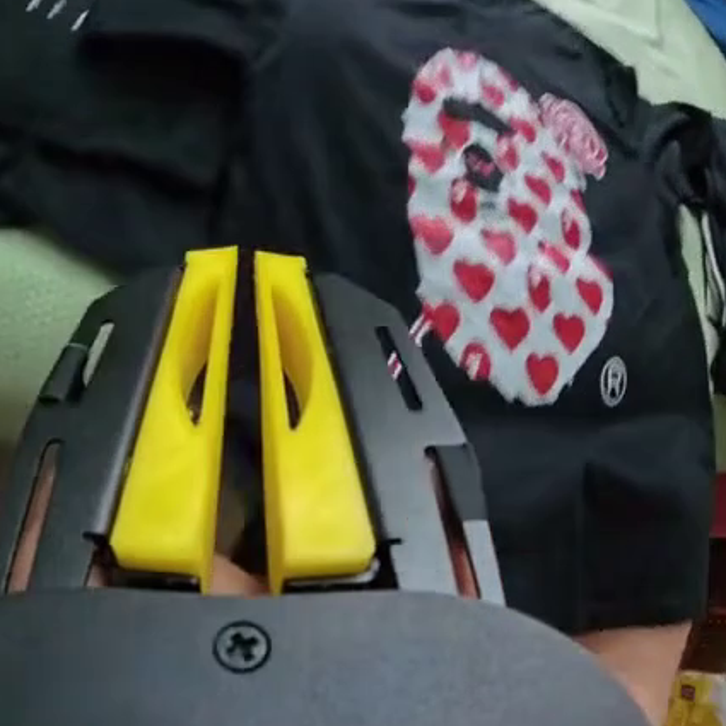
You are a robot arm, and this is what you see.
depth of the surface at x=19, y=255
The depth is 25.6 centimetres.
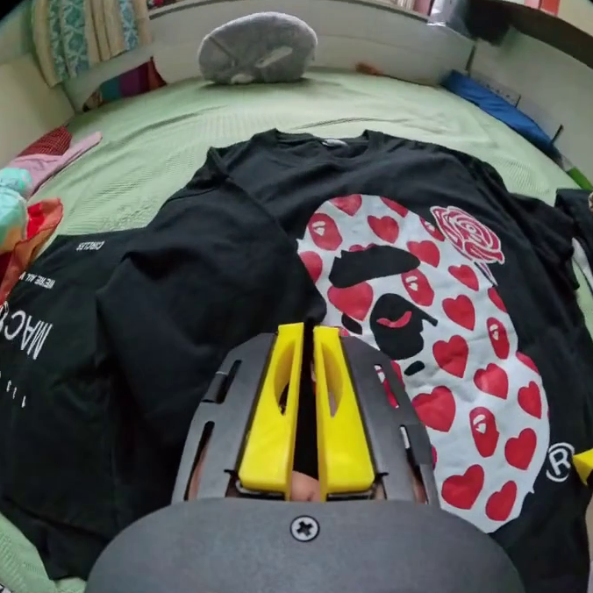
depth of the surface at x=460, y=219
The depth is 28.0 centimetres.
